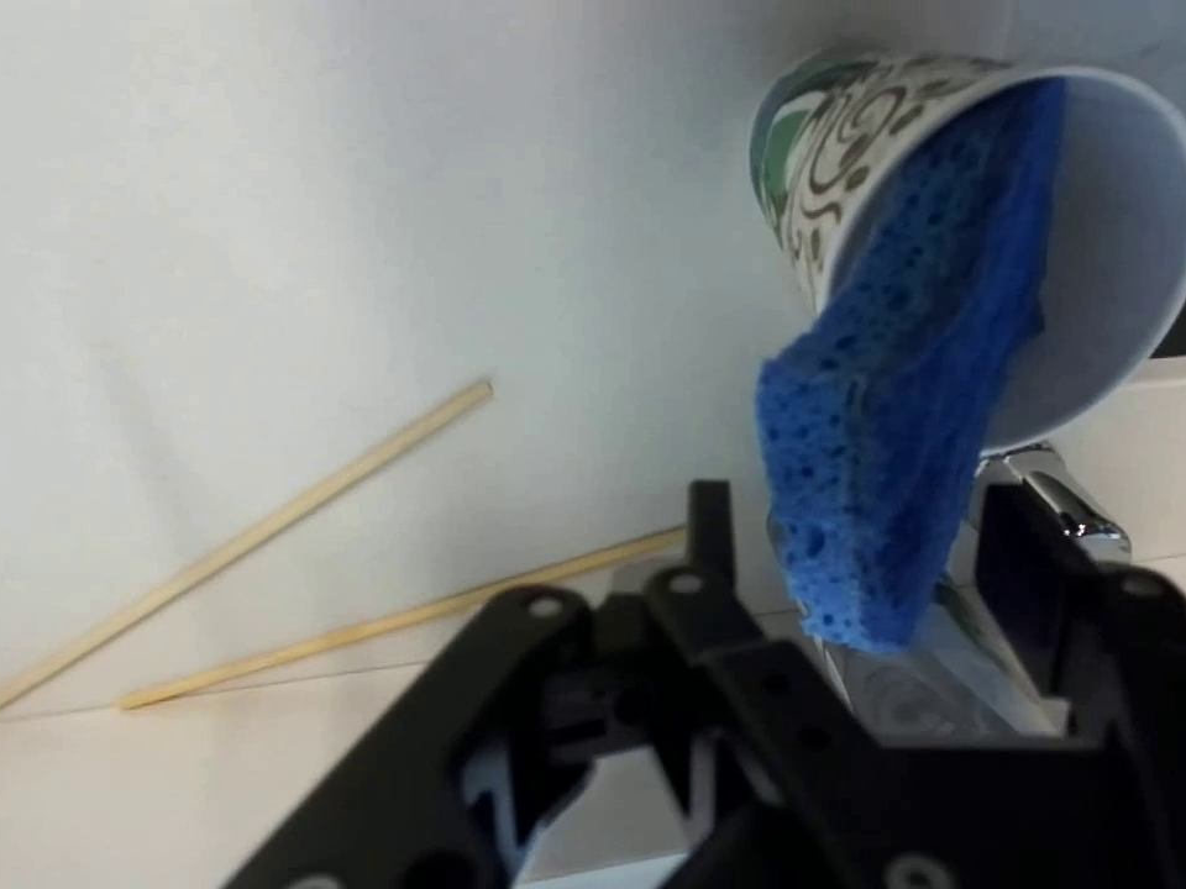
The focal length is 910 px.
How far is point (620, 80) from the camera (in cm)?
26.0
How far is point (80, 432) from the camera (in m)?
0.282
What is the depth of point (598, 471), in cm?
33.2
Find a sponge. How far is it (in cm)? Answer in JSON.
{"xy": [877, 390], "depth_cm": 13.7}
